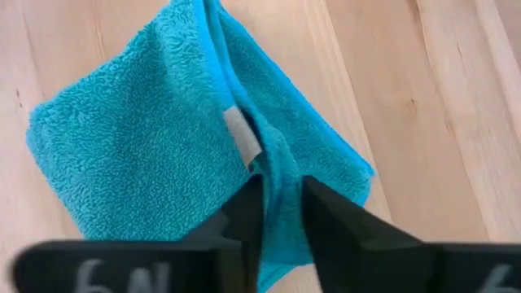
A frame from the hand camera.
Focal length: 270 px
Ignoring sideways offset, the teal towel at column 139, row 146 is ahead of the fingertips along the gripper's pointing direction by 2.5 centimetres.
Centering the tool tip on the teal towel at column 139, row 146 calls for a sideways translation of 6.9 centimetres to the left.
